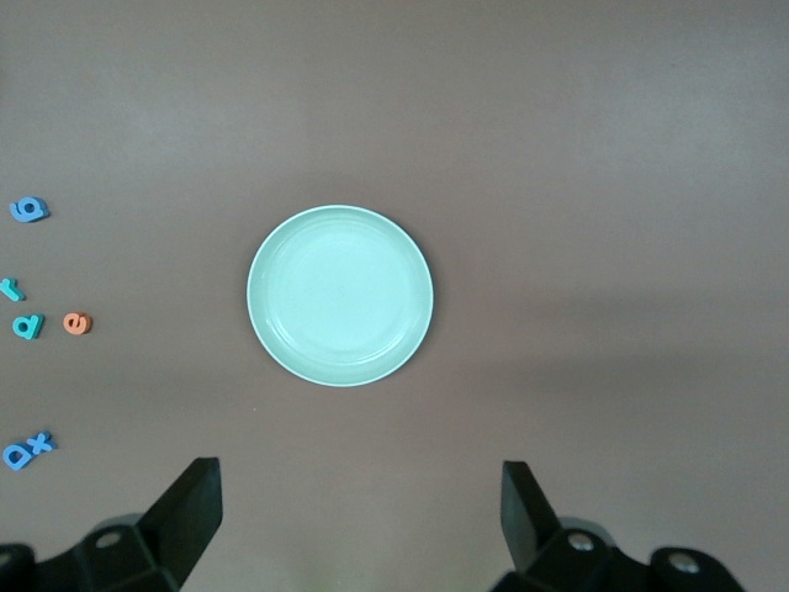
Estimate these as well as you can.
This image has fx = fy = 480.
> Judging by the image, how wide do you think the green plate located at 340,295 is?
[A] 20 centimeters
[B] 10 centimeters
[A] 20 centimeters
> Guess how far the green plate located at 340,295 is from the lens.
[A] 28 centimeters
[B] 53 centimeters
[C] 14 centimeters
[B] 53 centimeters
